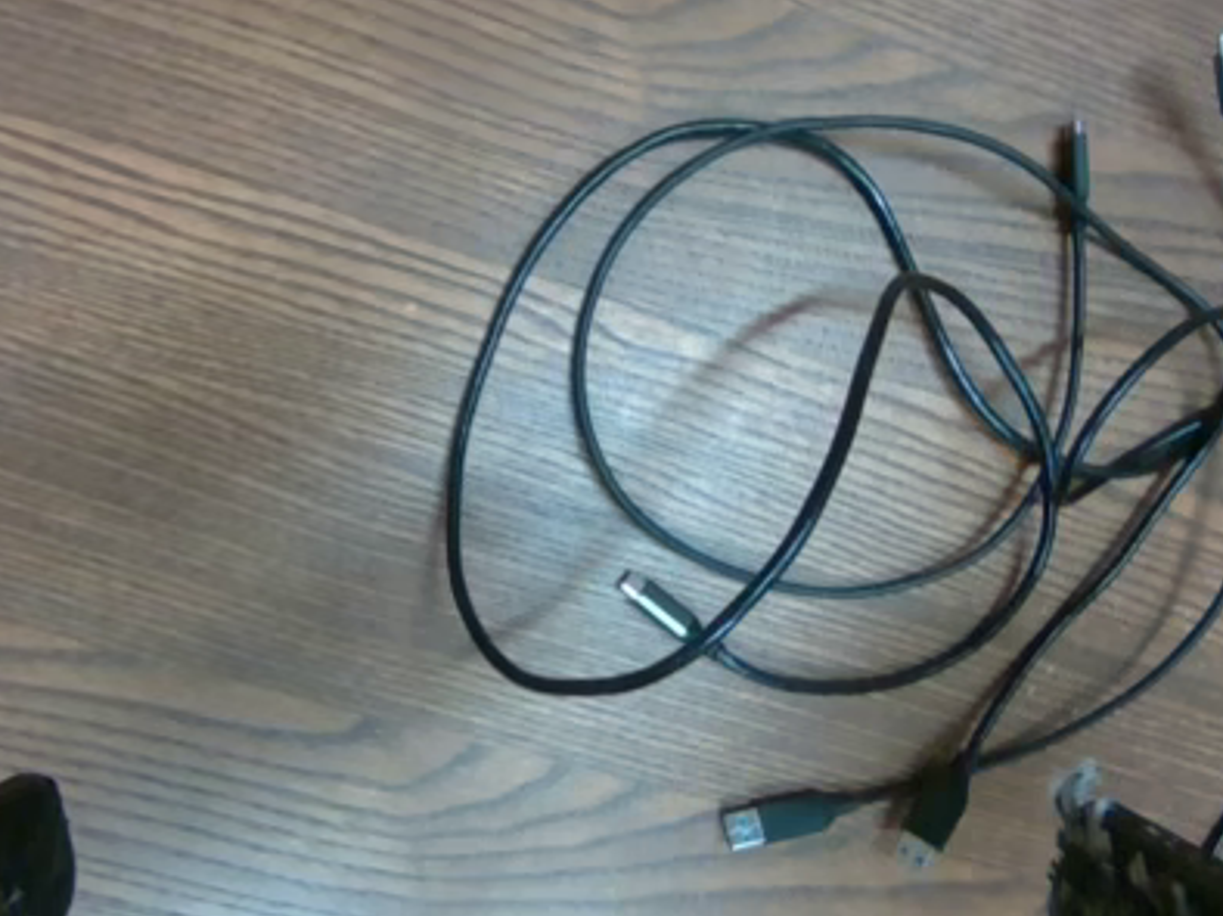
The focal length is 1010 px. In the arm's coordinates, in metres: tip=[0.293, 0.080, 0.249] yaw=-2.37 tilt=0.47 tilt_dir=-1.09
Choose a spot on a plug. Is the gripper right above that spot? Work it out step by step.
Plug: pixel (935, 808)
Going straight down, the gripper lands at: (465, 574)
Offset right in the picture ~ 0.170 m
Offset up in the picture ~ -0.086 m
Picture right, in the arm's axes = (cos(yaw), sin(yaw)) = (cos(-2.37), sin(-2.37)) = (-0.717, -0.697)
Picture up, in the arm's axes = (-sin(yaw), cos(yaw)) = (0.697, -0.717)
Move = offset right * picture right + offset up * picture up = 0.170 * (-0.717, -0.697) + (-0.086) * (0.697, -0.717) = (-0.182, -0.057) m
Target = tip + move = (0.293, 0.080) + (-0.182, -0.057) = (0.111, 0.023) m
Distance to move = sqrt((-0.182)**2 + (-0.057)**2) = 0.191 m
Lined up (within 0.02 m)? 0.191 >= 0.02, so no
